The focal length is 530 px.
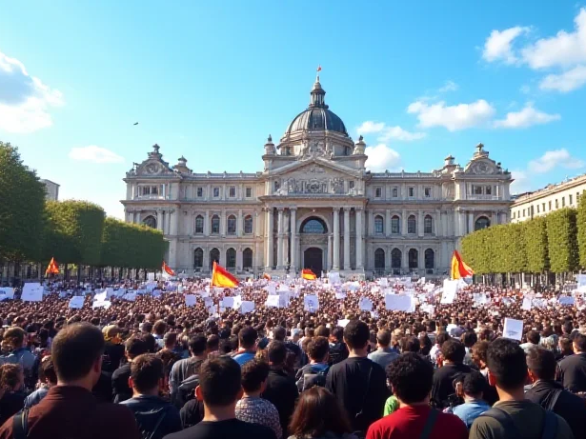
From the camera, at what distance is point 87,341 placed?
3.51m

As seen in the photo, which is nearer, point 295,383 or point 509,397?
point 509,397

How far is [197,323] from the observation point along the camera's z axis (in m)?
14.7

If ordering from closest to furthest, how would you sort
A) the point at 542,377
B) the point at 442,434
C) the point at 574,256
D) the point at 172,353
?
the point at 442,434 → the point at 542,377 → the point at 172,353 → the point at 574,256

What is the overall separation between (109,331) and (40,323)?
4.08m

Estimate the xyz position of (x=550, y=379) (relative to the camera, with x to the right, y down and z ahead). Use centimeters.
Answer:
(243, 151, 488)

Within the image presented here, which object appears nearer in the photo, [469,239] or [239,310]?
[239,310]

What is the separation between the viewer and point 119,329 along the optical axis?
10.1 metres

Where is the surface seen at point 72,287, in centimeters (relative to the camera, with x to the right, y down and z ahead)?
(-1756, 543, 4316)

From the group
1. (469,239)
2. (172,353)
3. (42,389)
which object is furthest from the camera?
(469,239)

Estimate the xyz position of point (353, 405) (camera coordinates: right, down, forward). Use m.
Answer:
(0.66, 1.99, 5.63)

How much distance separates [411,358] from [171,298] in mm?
27368

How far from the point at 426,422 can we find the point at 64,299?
2856 cm

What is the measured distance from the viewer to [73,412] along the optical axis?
10.5 feet

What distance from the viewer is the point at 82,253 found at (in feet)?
191

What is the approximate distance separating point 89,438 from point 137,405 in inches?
61.9

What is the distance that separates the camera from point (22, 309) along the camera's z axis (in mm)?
17809

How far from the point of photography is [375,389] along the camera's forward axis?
5.65 meters

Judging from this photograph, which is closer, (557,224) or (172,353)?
(172,353)

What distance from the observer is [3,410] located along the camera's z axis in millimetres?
5435

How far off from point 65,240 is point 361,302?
147ft

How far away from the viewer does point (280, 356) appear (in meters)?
6.31

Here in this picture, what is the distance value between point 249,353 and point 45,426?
14.0 feet
